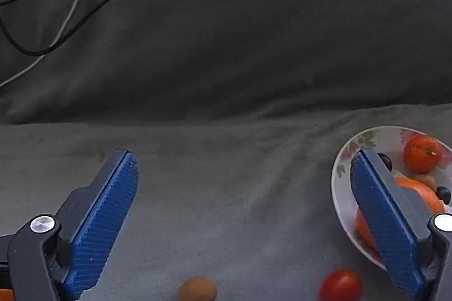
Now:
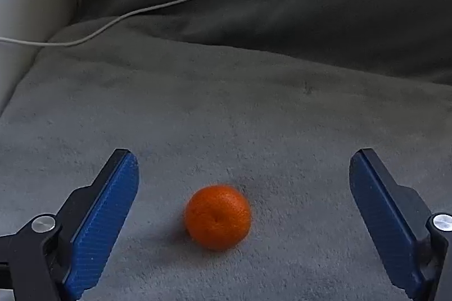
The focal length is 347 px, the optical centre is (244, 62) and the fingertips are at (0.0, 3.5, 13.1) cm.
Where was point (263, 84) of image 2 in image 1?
[58, 158]
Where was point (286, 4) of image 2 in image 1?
[80, 76]
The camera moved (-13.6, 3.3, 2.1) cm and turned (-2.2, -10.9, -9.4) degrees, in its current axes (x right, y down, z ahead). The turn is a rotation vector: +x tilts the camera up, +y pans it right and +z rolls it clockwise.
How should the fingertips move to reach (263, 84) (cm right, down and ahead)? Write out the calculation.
Same point in image 1: (58, 158)
Lens distortion: too large to triangulate
Estimated depth ≈ 27.8 cm
Right of the camera = (x - centre x) * depth / focal length = (263 - 244) * 27.8 / 347 = 1.5 cm
Down from the camera = (y - centre y) * depth / focal length = (84 - 62) * 27.8 / 347 = 1.8 cm
From the fingertips = (right, down, depth) - fingertips = (1.5, 1.8, 27.8) - (0.0, 3.5, 13.1) = (1.5, -1.7, 14.7) cm
Between the fingers? no
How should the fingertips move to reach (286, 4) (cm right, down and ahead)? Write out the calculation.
Same point in image 1: (80, 76)
Lens distortion: too large to triangulate
Estimated depth ≈ 31.2 cm
Right of the camera ≈ 3.9 cm
Down from the camera ≈ -5.3 cm
From the fingertips = (right, down, depth) - fingertips = (3.9, -5.3, 31.2) - (0.0, 3.5, 13.1) = (3.9, -8.8, 18.1) cm
Between the fingers? no
